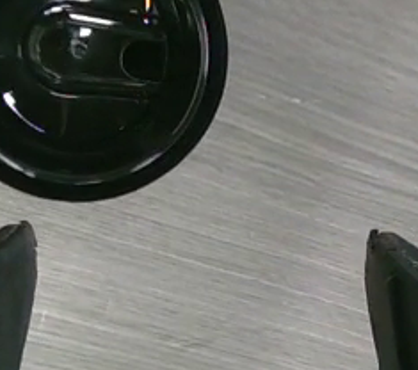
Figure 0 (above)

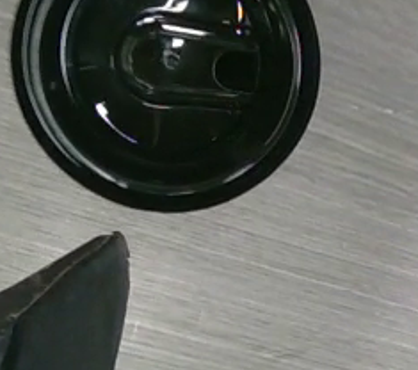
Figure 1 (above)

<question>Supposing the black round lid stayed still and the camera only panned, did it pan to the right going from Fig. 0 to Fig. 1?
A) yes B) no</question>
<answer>B</answer>
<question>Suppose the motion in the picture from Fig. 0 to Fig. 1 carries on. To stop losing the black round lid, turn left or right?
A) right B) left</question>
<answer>A</answer>
